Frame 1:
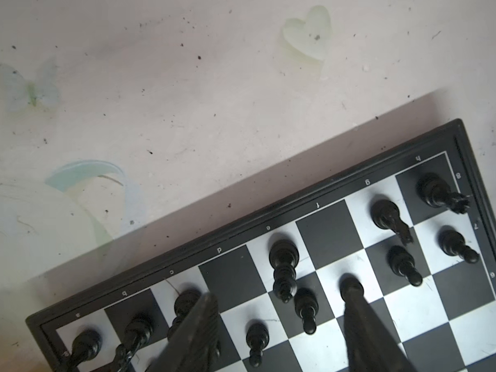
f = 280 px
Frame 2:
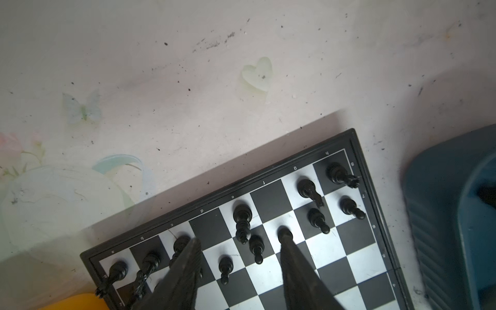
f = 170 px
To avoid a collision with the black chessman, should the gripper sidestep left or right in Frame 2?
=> left
